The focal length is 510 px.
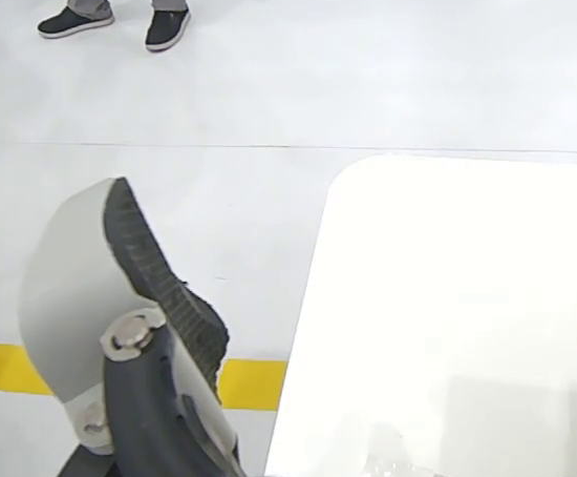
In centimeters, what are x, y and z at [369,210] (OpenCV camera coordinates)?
(6.6, -2.3, 41.3)

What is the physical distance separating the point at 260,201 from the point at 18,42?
124.6cm

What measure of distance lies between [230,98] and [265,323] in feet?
2.507

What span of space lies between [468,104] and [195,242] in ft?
2.712

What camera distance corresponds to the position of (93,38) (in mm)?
1879

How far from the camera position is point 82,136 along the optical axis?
5.151 feet

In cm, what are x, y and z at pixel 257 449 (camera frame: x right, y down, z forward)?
(-5.3, 37.9, 96.7)

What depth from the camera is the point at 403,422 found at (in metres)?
0.314

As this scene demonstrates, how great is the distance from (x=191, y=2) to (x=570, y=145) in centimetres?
146.6

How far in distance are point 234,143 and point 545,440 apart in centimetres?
125.5

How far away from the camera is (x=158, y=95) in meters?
1.625

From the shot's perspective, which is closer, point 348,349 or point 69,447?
point 348,349

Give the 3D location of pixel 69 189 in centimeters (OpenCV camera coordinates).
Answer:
(-56.5, -13.1, 145.2)

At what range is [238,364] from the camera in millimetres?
1073

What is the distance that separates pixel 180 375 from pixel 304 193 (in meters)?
1.213

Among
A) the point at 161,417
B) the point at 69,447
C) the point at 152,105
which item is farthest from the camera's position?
the point at 152,105

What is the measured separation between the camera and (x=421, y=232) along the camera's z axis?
0.391m

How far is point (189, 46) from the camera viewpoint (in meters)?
1.755

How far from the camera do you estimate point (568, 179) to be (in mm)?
392

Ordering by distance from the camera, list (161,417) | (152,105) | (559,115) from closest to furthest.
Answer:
(161,417) < (559,115) < (152,105)

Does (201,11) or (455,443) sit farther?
(201,11)

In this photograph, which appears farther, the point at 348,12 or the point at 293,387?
the point at 348,12

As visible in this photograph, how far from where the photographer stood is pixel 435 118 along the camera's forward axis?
4.447 feet
